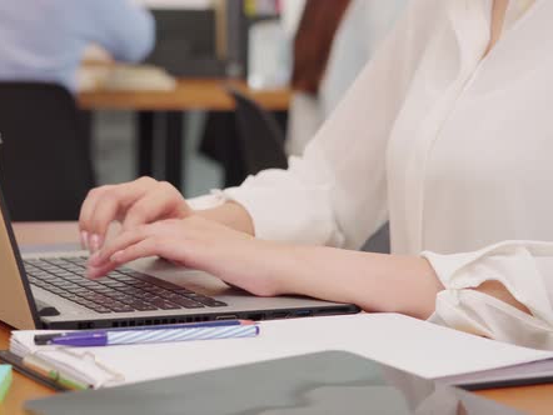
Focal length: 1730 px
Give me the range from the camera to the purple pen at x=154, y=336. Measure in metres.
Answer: 1.09
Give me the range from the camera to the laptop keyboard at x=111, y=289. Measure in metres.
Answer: 1.25
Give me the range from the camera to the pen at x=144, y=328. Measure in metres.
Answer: 1.10
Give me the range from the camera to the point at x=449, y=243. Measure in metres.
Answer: 1.52
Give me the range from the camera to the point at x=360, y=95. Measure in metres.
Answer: 1.68
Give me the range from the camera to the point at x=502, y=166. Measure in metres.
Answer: 1.43
